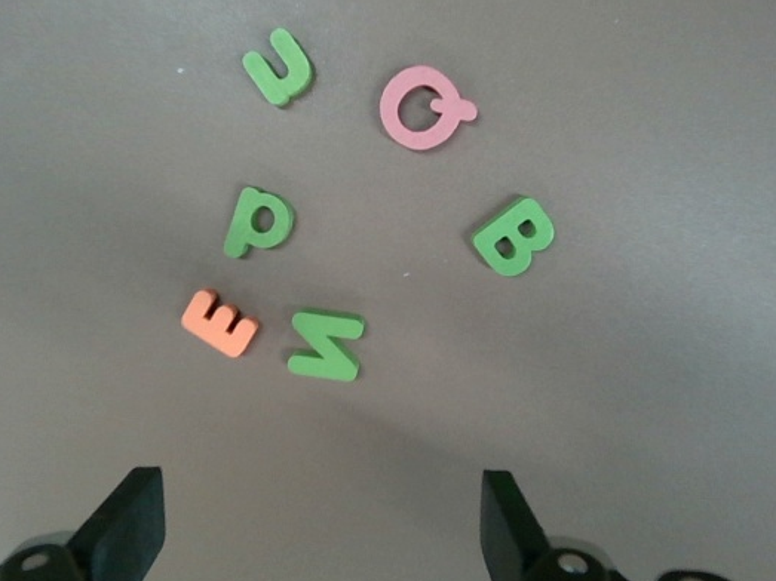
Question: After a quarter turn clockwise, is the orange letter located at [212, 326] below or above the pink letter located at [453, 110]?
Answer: Above.

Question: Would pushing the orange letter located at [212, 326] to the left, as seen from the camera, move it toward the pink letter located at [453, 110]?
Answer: No.

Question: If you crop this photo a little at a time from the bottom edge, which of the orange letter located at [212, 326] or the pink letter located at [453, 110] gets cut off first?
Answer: The orange letter.

